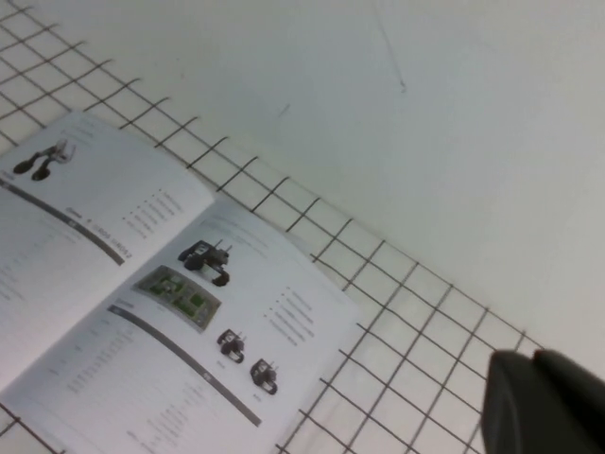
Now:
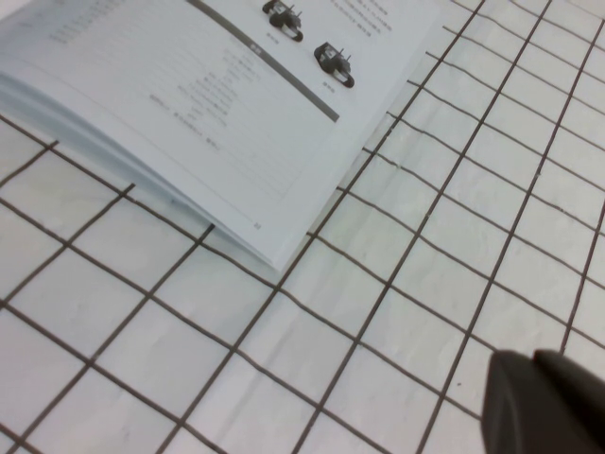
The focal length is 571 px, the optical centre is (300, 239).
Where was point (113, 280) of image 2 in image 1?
out of view
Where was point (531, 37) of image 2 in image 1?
[425, 329]
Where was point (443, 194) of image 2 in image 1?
out of view
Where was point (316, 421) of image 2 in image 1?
out of view
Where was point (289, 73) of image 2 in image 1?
[229, 391]
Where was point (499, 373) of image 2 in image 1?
on the gripper
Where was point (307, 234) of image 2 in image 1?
out of view
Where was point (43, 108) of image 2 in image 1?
[57, 445]
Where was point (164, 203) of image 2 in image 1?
out of view
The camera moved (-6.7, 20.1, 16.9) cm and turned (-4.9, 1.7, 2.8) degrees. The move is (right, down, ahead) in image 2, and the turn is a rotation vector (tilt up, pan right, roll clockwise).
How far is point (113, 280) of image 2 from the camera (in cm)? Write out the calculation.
Match in image 1: out of view, so can't triangulate
Depth ≈ 27.9 cm
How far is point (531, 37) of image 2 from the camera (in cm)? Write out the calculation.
Match in image 1: (425, 329)
Lens distortion: small
Corrected for the turn = (425, 329) rotated by (4.9, -1.7, -2.8) degrees = (409, 273)
Disparity in y = 273 − 37 = 236 px
Pixels from centre = 273 − 239 = 34 px
Depth = (focal length × move down − pixels from centre × move ahead) ÷ disparity = (571 × 20.1 − 34 × 16.9) ÷ 236 = (11477.1 − 574.6) ÷ 236 = 10902.5 ÷ 236 = 46.2 cm
